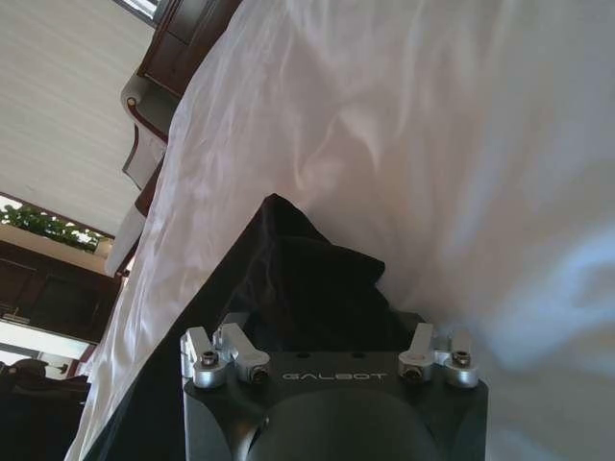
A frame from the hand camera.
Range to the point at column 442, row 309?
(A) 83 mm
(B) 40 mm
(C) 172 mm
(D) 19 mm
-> C
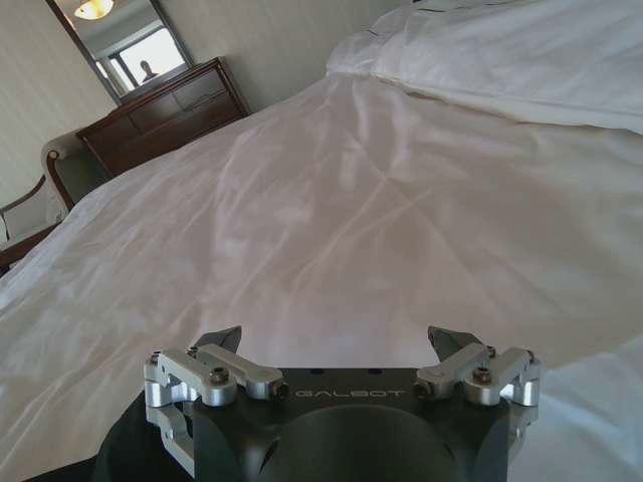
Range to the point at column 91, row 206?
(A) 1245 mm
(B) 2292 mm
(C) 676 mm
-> A
